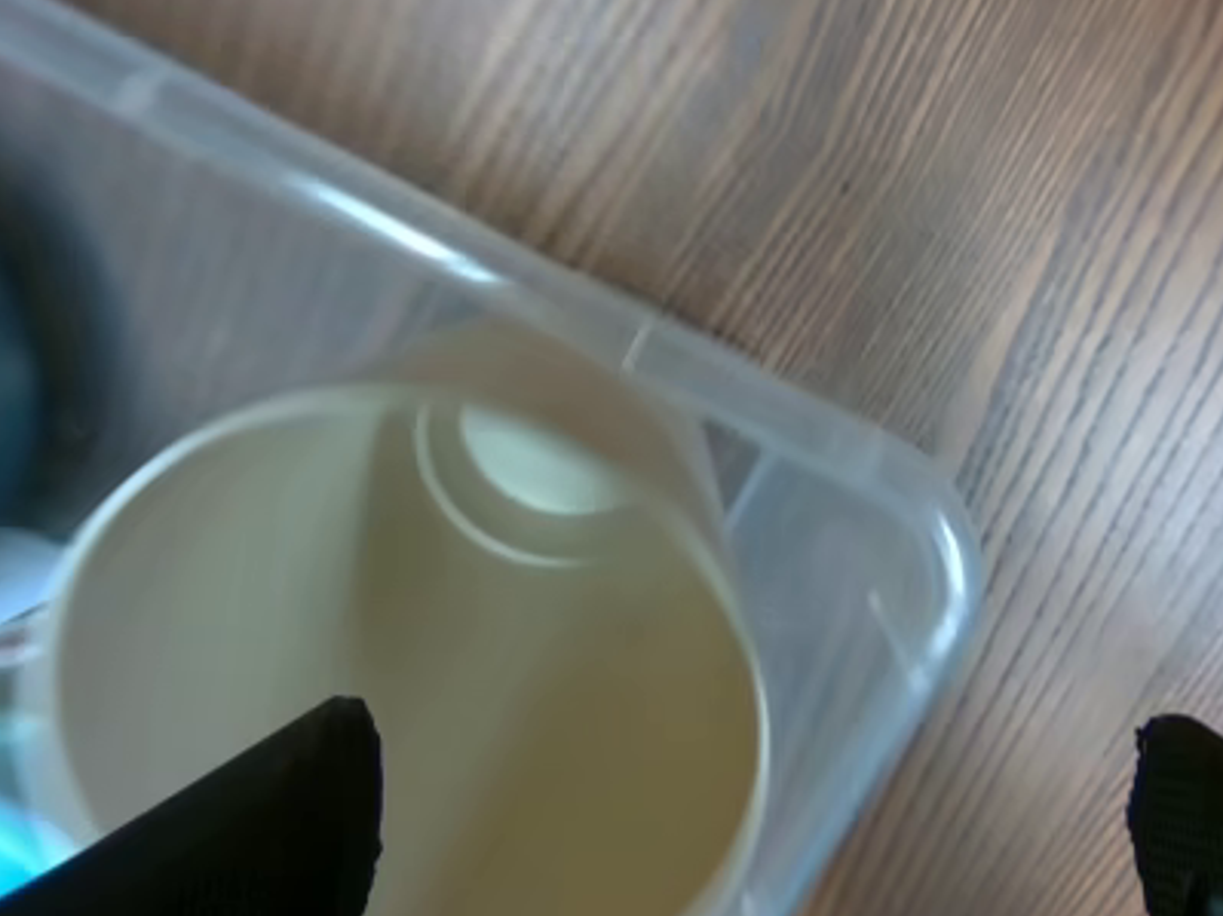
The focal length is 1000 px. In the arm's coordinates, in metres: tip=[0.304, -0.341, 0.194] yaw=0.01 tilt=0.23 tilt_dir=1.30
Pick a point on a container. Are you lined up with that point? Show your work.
Container: pixel (157, 188)
Spot straight below the gripper: (715, 348)
Error right in the image ≈ -0.153 m
Error up in the image ≈ 0.045 m
Image right, in the arm's axes = (cos(yaw), sin(yaw)) = (cos(0.01), sin(0.01)) = (1.000, 0.010)
Image up, in the arm's axes = (-sin(yaw), cos(yaw)) = (-0.010, 1.000)
Move = error right × image right + error up × image up = -0.153 × (1.000, 0.010) + 0.045 × (-0.010, 1.000) = (-0.153, 0.043) m
Goal = tip + move = (0.304, -0.341) + (-0.153, 0.043) = (0.151, -0.298) m
Distance to move = √((-0.153)² + 0.043²) = 0.159 m
Lined up (within 0.02 m)? 0.159 ≥ 0.02, so no
